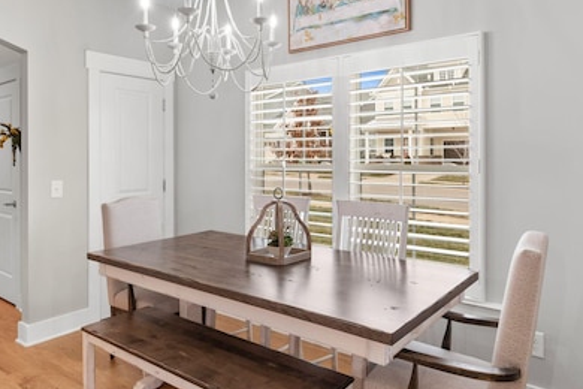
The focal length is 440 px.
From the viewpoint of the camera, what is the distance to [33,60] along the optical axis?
327 cm

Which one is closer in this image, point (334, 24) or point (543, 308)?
point (543, 308)

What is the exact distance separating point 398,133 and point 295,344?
147 centimetres

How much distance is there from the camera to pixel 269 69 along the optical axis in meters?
3.43

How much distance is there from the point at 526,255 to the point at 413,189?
138 cm

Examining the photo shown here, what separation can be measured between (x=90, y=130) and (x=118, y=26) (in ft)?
3.18

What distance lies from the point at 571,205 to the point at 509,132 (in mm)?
494

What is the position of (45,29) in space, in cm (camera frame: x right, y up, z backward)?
(-189, 128, -333)

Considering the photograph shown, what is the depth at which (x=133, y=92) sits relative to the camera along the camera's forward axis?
12.8 ft

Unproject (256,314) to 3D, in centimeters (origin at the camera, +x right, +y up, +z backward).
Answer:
(-14, -48, -179)

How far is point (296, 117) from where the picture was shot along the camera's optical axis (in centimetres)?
336

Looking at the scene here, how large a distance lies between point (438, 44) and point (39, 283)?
10.9 ft

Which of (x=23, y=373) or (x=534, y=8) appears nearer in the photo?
(x=534, y=8)

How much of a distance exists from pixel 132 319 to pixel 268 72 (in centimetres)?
202

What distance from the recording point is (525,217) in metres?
2.38

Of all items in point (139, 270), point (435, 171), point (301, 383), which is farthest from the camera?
point (435, 171)

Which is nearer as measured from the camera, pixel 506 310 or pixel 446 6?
pixel 506 310

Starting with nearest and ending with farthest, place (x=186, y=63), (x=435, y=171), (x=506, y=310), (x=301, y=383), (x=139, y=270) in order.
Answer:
(x=506, y=310) → (x=301, y=383) → (x=139, y=270) → (x=435, y=171) → (x=186, y=63)

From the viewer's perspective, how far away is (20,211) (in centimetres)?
338

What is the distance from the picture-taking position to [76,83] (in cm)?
353

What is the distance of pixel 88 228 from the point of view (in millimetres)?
3688

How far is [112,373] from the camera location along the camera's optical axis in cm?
287

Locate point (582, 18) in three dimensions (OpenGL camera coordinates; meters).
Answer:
(1.47, 0.89, -2.13)
